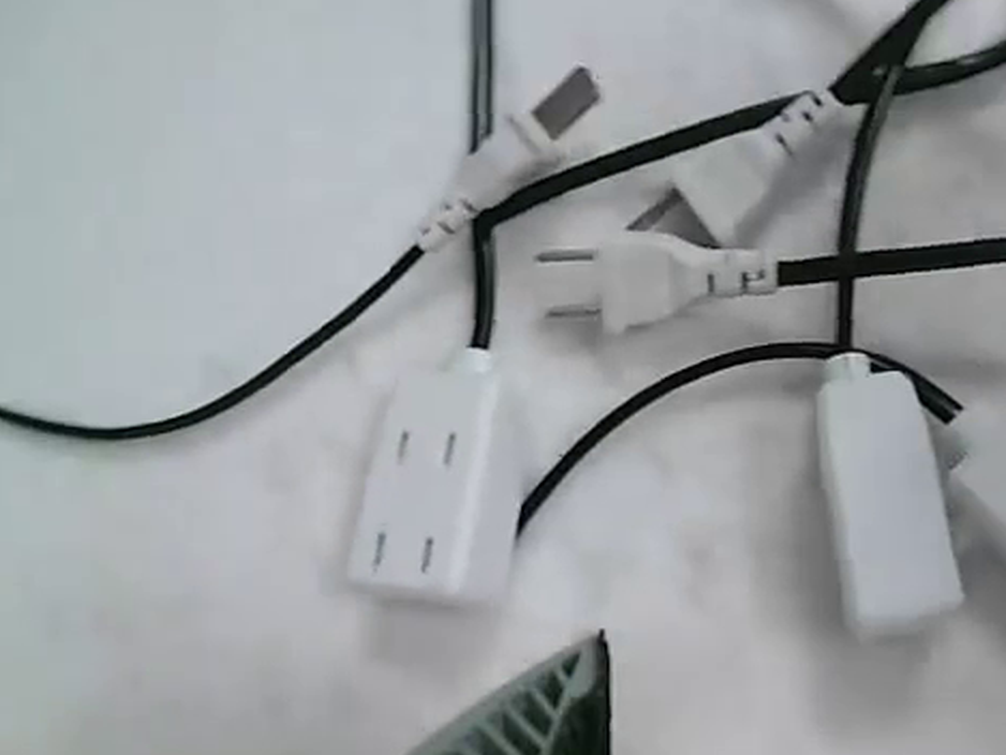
> If you rotated the image a full 360 degrees, which side of the paired socket @ 889,494 would the lone socket @ 427,479 be on, left or right?
left
> A lid slides in horizontally and hides the lone socket @ 427,479 only after hiding the paired socket @ 889,494. From which side of the image does it enter: left or right?
right
